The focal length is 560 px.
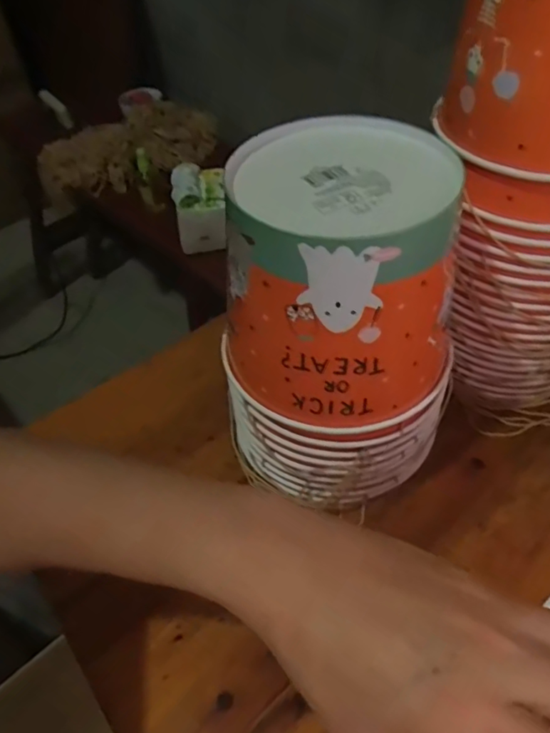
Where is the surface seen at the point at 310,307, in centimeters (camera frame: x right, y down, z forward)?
(1.9, -3.2, 30.1)

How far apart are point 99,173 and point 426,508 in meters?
1.14

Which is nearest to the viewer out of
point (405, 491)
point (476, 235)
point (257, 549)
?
point (257, 549)

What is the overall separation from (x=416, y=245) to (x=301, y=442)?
0.16 m

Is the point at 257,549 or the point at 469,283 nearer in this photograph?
the point at 257,549

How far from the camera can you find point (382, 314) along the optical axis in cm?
30.1

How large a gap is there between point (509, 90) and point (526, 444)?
0.851ft

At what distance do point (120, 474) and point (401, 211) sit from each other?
19.5 centimetres

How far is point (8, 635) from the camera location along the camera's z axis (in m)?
0.66

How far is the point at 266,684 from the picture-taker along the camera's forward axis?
1.133 ft

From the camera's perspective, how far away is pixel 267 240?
11.23 inches

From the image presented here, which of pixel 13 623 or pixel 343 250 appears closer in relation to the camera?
pixel 343 250

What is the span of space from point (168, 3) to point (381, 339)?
1368 mm

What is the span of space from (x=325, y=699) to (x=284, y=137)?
0.30 m

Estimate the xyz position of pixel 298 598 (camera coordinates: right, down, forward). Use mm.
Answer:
(9, 84, 202)

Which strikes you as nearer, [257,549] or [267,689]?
[257,549]

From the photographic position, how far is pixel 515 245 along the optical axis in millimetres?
377

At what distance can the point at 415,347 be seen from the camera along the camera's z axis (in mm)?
331

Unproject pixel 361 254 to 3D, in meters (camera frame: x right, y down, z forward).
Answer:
(0.042, -0.055, 0.274)

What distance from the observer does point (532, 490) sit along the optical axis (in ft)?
1.37

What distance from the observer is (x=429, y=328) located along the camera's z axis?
1.078 feet

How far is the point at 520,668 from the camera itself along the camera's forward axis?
0.580ft

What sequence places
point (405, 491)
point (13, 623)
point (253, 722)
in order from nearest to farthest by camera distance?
point (253, 722), point (405, 491), point (13, 623)
